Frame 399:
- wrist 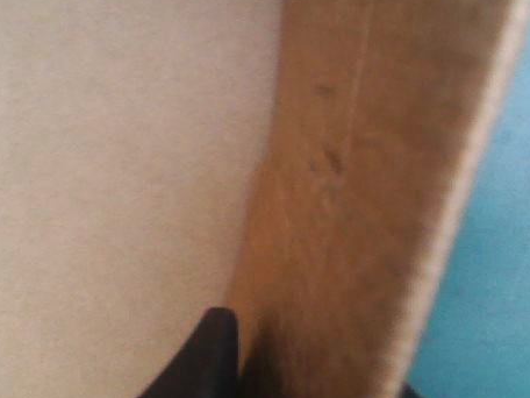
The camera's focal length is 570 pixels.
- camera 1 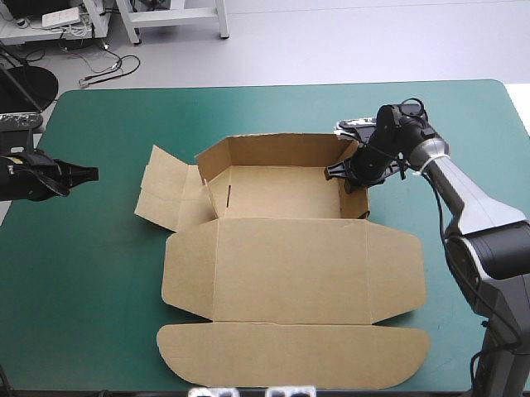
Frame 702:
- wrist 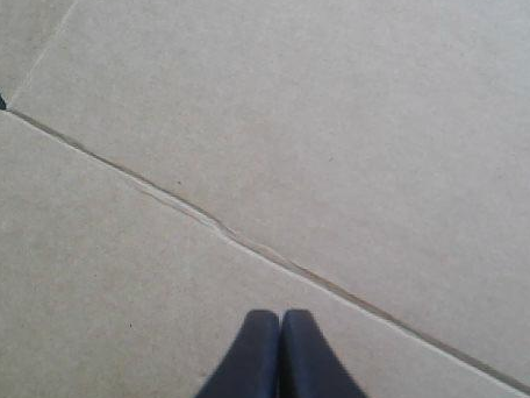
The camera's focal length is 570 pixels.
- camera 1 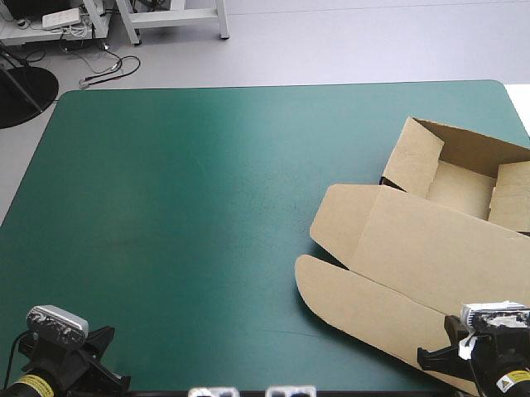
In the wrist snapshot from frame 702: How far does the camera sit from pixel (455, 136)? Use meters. 0.250 m.
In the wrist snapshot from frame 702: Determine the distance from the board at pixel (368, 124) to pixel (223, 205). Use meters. 0.075 m.
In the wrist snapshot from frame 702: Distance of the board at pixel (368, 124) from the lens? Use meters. 0.259 m.
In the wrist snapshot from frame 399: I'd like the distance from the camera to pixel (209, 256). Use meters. 0.159 m.
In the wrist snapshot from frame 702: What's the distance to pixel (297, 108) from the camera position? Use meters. 0.263 m.
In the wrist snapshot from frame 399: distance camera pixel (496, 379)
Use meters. 0.166 m.
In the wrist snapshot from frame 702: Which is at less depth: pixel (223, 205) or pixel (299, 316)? Pixel (299, 316).
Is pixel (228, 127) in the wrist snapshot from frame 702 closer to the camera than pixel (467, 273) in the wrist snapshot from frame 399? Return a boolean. False
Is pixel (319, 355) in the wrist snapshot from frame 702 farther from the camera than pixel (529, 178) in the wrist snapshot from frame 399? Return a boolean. False
